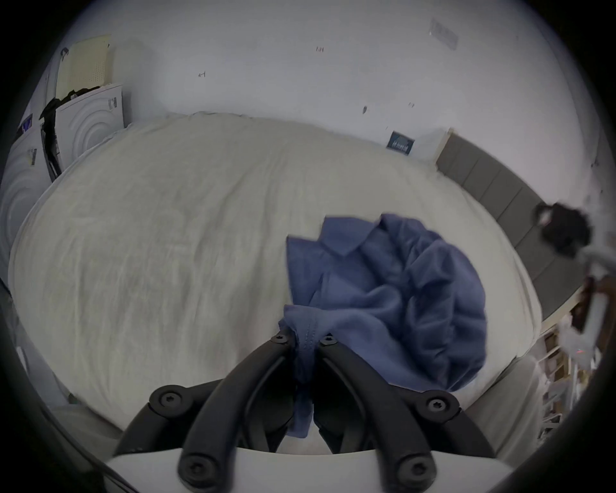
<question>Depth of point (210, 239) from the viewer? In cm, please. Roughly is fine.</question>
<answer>Approximately 21 cm</answer>
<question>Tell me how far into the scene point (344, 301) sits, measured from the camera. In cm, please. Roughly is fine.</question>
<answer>Approximately 19 cm</answer>
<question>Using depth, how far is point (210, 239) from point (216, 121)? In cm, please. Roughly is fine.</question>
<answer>Approximately 73 cm</answer>
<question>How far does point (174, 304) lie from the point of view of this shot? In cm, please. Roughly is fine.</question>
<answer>Approximately 15 cm</answer>
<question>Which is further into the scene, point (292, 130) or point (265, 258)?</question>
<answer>Point (292, 130)</answer>
